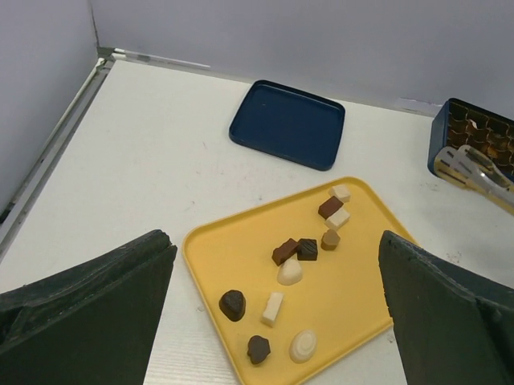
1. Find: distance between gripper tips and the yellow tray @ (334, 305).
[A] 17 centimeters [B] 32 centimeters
B
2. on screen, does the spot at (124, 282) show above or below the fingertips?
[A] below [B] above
A
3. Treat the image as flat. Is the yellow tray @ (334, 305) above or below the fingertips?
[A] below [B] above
A
